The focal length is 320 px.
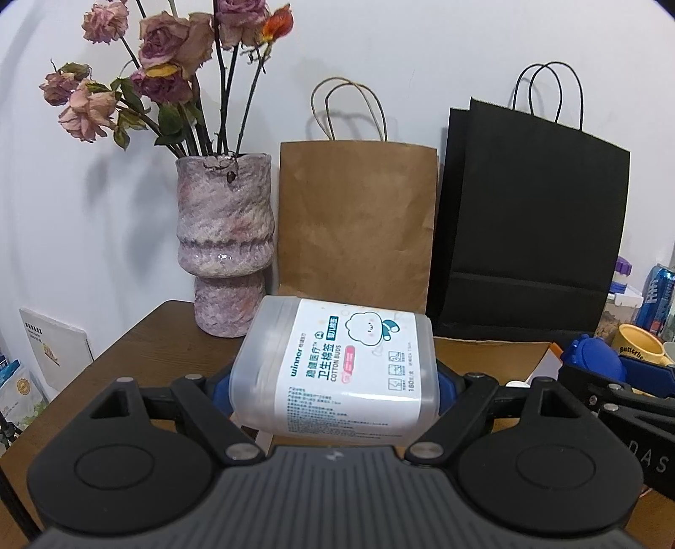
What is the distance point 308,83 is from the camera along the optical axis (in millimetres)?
385

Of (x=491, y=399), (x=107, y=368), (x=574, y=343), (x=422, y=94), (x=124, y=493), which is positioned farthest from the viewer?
(x=422, y=94)

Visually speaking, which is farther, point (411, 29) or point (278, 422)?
point (411, 29)

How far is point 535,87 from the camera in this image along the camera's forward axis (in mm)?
338

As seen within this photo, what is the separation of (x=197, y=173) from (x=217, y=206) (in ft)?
0.153

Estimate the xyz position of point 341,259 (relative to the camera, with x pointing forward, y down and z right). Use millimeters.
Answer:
(400, -28, 7)

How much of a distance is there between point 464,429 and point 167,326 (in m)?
0.460

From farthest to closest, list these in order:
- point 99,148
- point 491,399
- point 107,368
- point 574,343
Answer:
point 99,148
point 107,368
point 574,343
point 491,399

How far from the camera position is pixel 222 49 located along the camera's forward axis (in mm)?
229

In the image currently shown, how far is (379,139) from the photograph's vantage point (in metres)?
0.406

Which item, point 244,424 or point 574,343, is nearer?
point 244,424

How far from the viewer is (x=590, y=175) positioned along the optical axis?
277mm

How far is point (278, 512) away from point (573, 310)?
17.39 inches

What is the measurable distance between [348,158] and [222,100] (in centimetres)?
16.8

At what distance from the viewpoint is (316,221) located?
40.1 cm

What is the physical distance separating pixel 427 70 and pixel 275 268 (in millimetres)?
369

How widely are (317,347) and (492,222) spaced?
0.284 meters

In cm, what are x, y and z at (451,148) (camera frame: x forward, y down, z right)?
(34.6, -16.4, 14.3)

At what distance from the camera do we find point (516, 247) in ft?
1.063

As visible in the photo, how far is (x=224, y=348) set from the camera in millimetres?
393

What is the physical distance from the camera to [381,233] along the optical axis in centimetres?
38.2

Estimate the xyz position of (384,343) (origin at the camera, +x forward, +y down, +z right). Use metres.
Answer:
(0.129, 0.026, 0.021)
